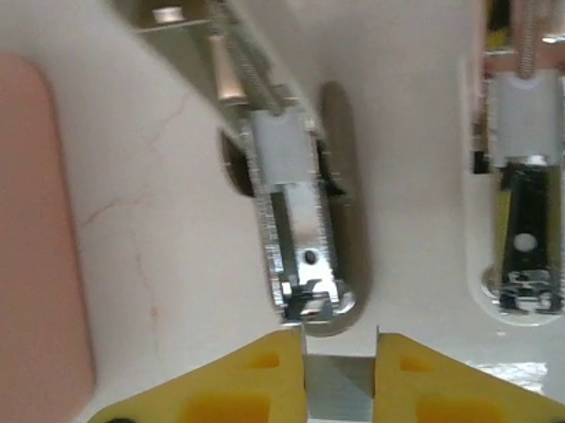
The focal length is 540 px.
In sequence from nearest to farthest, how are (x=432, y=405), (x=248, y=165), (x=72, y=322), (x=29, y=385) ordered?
(x=432, y=405)
(x=248, y=165)
(x=29, y=385)
(x=72, y=322)

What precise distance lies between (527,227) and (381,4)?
6.5 centimetres

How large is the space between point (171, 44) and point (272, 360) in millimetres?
53

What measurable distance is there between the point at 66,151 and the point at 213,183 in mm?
49

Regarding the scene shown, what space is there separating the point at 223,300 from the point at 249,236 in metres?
0.021

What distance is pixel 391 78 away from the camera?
134 mm

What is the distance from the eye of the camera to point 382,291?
145 millimetres

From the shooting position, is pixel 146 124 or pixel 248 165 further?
pixel 146 124

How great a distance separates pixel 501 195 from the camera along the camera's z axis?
0.376ft

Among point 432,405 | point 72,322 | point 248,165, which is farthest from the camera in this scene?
point 72,322

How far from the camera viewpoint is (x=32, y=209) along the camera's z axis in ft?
0.502

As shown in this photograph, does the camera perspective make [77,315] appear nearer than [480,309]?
No

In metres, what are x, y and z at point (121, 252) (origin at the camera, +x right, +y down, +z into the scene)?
(-0.048, 0.012, 0.170)

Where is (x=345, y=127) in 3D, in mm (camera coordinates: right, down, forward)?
(16, -22, 136)

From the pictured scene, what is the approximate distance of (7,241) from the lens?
14.2cm

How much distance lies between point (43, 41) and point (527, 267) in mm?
148

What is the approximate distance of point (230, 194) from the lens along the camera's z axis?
0.154 meters

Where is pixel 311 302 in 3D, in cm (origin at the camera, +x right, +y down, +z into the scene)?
(0.7, 2.2, 13.6)

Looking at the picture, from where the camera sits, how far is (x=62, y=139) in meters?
0.168

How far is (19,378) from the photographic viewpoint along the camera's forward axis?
0.475 feet

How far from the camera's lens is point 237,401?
0.240 ft

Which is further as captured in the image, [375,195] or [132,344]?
[132,344]

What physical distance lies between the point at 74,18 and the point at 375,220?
0.105 m
